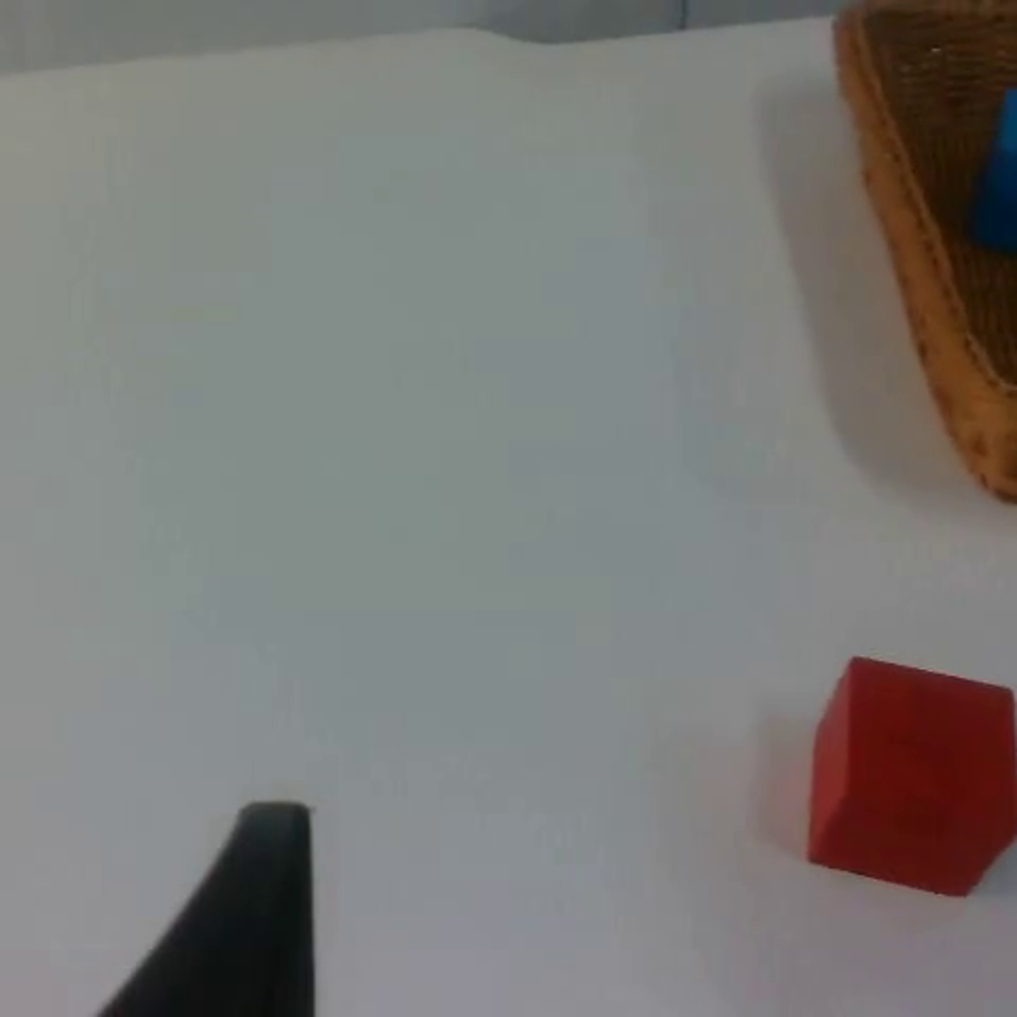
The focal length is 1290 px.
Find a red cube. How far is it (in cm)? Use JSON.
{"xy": [912, 776], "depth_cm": 38.6}
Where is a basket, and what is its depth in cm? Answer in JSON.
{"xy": [933, 276], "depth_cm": 50.4}
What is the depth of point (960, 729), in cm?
39.6
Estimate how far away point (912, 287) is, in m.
0.52
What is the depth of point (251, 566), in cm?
50.5
